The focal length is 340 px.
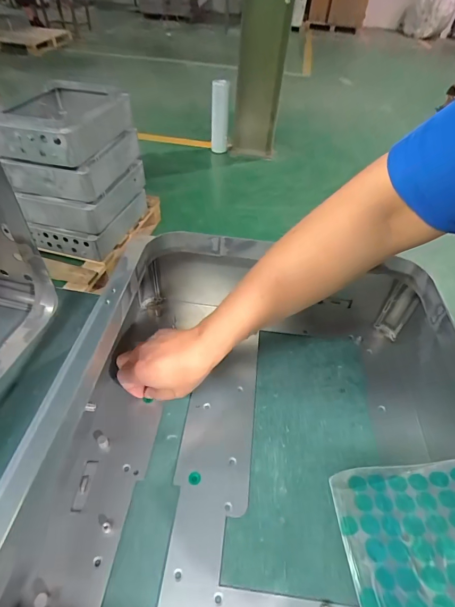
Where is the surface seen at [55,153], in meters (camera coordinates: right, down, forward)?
(-0.598, -0.523, 1.188)

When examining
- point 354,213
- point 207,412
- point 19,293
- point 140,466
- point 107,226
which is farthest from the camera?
point 107,226

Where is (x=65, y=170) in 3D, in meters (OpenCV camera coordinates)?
(-0.572, -0.467, 1.203)

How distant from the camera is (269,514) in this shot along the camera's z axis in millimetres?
310

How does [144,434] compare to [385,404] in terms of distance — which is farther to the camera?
[385,404]

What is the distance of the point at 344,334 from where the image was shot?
0.48 meters

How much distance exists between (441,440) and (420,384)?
7.4 cm

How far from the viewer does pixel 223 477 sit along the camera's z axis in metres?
0.33

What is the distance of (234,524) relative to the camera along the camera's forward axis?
30.0cm

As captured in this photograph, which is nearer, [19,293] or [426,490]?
[426,490]

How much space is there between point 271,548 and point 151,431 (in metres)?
0.15

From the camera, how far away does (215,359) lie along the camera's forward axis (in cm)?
32.2

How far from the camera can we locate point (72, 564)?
275mm

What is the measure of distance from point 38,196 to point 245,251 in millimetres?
1226

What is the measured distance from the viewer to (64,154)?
3.914 feet

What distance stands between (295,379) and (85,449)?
240 mm

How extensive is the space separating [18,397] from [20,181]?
3.903ft

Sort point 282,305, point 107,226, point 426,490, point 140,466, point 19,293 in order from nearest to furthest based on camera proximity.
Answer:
point 426,490 → point 282,305 → point 140,466 → point 19,293 → point 107,226

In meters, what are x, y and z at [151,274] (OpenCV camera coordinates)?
(-0.103, -0.040, 0.462)

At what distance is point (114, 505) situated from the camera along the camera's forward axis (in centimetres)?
30.4

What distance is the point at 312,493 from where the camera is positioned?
325mm

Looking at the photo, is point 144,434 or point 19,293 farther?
point 19,293

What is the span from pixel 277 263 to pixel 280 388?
171 mm
